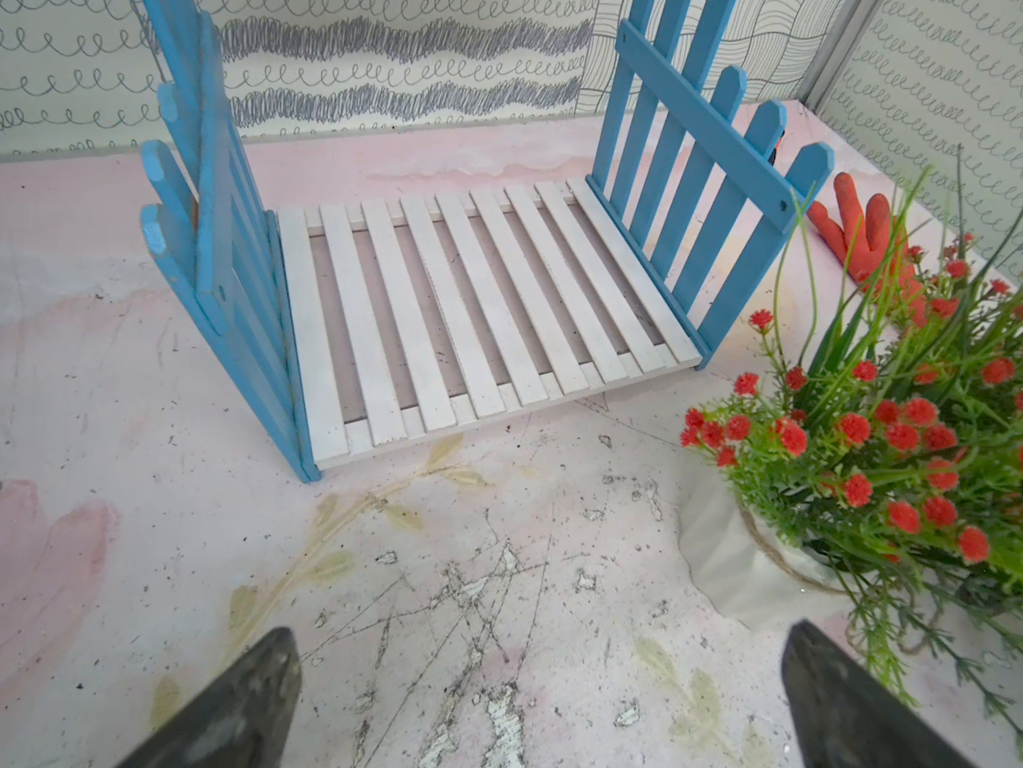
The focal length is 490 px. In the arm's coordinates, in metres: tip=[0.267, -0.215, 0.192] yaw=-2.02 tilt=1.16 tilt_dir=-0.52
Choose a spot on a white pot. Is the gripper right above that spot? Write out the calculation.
White pot: pixel (768, 586)
Where the gripper would land: (484, 745)
Error right in the picture ≈ 0.133 m
Error up in the picture ≈ 0.058 m
Picture right, in the arm's axes = (cos(yaw), sin(yaw)) = (cos(-2.02), sin(-2.02)) = (-0.434, -0.901)
Picture up, in the arm's axes = (-sin(yaw), cos(yaw)) = (0.901, -0.434)
Move = error right × picture right + error up × picture up = 0.133 × (-0.434, -0.901) + 0.058 × (0.901, -0.434) = (-0.005, -0.145) m
Goal = tip + move = (0.267, -0.215) + (-0.005, -0.145) = (0.262, -0.360) m
Length of the move = √((-0.005)² + (-0.145)²) = 0.145 m
Lined up (within 0.02 m)? 0.145 ≥ 0.02, so no
